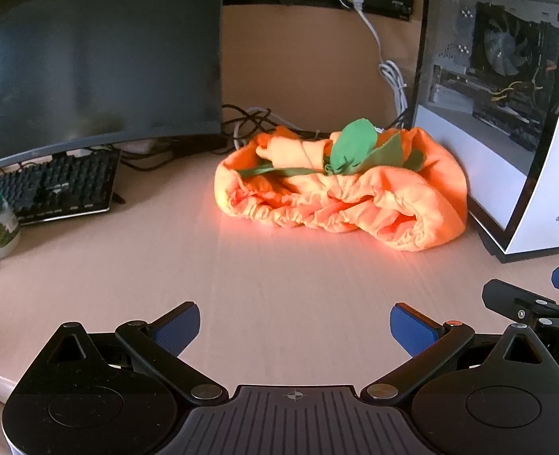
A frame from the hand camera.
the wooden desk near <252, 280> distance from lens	30.6 cm
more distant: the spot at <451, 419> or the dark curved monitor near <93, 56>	the dark curved monitor near <93, 56>
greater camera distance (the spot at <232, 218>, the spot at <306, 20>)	the spot at <306, 20>
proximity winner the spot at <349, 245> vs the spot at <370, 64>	the spot at <349, 245>
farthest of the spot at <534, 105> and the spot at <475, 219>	the spot at <475, 219>
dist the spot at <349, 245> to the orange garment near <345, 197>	6.0 cm
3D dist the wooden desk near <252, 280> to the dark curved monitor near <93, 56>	41.0 cm
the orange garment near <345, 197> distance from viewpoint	35.4 cm
